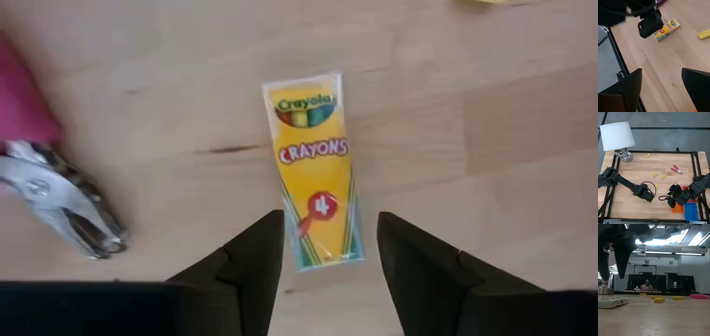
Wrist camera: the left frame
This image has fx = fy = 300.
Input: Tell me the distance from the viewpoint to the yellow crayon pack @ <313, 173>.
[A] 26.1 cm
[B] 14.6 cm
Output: B
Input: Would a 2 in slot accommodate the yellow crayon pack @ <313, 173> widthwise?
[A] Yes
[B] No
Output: A
